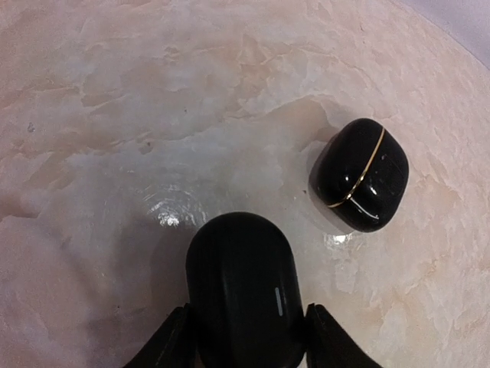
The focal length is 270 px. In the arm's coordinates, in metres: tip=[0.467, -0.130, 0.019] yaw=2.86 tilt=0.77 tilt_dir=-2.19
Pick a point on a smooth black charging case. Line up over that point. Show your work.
Smooth black charging case: pixel (243, 287)
Where the gripper would land: (249, 318)
Error right in the image ≈ -0.006 m
Error up in the image ≈ 0.015 m
Image right, in the arm's axes = (cos(yaw), sin(yaw)) = (cos(2.86), sin(2.86)) = (-0.961, 0.278)
Image up, in the arm's axes = (-sin(yaw), cos(yaw)) = (-0.278, -0.961)
Move = error right · image right + error up · image up = -0.006 · (-0.961, 0.278) + 0.015 · (-0.278, -0.961) = (0.002, -0.016) m
Target = tip + move = (0.467, -0.130) + (0.002, -0.016) = (0.469, -0.146) m
Length of the move = √(0.002² + (-0.016)²) = 0.016 m
Lined up already (within 0.02 m)? 0.016 < 0.02, so yes
